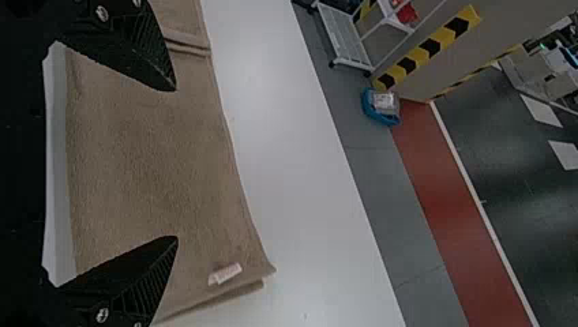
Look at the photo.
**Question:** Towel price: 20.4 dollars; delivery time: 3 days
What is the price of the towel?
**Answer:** 20.4 dollars

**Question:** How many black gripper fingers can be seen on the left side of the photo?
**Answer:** There are two black gripper fingers.

**Question:** Identify the one closer to the camera: the point at <266, 170> or the white tag located at <225, 273>.
**Answer:** Between the point at <266, 170> and the white tag located at <225, 273>, the lens is nearest to the white tag located at <225, 273>.

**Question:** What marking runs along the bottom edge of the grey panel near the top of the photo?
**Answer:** It has slanted black and yellow stripes.

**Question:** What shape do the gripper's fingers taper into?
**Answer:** Pointed, triangular wedges

